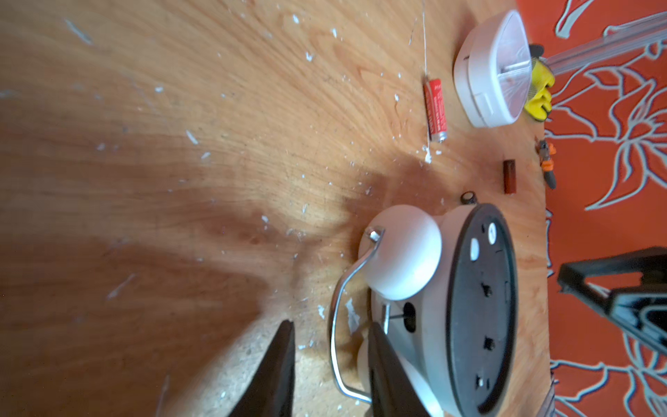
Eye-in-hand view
Q: Compare the depth of the spot at pixel x=423, y=389 and the spot at pixel x=554, y=265. Which is farther?
A: The spot at pixel x=554, y=265
Q: Compare the depth of the spot at pixel x=394, y=97 and the spot at pixel x=388, y=319. Which is farther?
A: The spot at pixel x=394, y=97
Q: Compare the depth of the spot at pixel x=563, y=354 and the spot at pixel x=437, y=390. Which is farther?
A: The spot at pixel x=563, y=354
Q: Determine whether the spot at pixel x=247, y=277 is located at a distance greater than 8 centimetres from the camera. True or false?
A: True
Q: For the log: distance between the spot at pixel x=388, y=319 and the spot at pixel x=563, y=354? Round it. Spell it out.
A: Seventy-one centimetres
Q: What is the distance between the spot at pixel x=394, y=97 and the spot at pixel x=554, y=265, measured point to point? Round it. Spell it out.
A: Sixty-seven centimetres
Q: Say how far the spot at pixel x=423, y=389 is from the spot at pixel x=247, y=277. Round it. Spell it out.
A: Ten centimetres
